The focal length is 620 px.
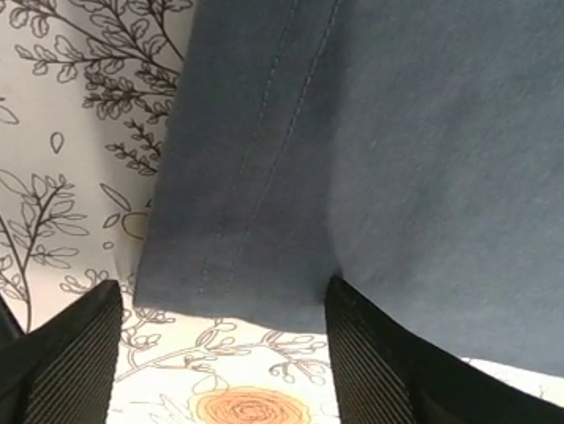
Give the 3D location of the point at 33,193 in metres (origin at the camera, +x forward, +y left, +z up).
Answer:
(0.131, 0.054, 0.004)

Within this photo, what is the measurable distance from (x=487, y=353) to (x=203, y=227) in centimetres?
8.6

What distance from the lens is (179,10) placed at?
9.7 cm

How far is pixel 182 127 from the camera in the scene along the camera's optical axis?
0.376 ft

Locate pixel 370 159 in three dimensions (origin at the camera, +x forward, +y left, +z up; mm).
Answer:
(120, -17, 10)

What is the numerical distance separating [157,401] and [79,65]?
13.2 centimetres

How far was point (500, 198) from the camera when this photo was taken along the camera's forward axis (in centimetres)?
12.6

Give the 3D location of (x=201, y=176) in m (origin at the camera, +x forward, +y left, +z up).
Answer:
(0.124, 0.016, 0.007)

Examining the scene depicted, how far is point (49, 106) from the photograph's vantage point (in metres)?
0.113

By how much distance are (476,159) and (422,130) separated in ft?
0.042

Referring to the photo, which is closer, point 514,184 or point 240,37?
point 240,37

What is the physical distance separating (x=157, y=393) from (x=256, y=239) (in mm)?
89

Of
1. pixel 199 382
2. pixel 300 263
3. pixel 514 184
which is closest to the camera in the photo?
pixel 514 184

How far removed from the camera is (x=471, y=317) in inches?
6.18

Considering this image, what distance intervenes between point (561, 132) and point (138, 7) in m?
0.076

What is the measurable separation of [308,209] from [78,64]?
5.4 centimetres

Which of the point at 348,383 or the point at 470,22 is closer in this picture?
the point at 470,22

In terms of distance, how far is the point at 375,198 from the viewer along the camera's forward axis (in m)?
0.128

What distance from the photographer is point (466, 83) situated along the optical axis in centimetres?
10.6

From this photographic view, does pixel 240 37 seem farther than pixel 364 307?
No

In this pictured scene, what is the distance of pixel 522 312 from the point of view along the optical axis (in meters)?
0.155

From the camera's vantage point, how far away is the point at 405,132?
0.114 m

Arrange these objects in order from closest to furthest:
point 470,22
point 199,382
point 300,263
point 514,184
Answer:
1. point 470,22
2. point 514,184
3. point 300,263
4. point 199,382
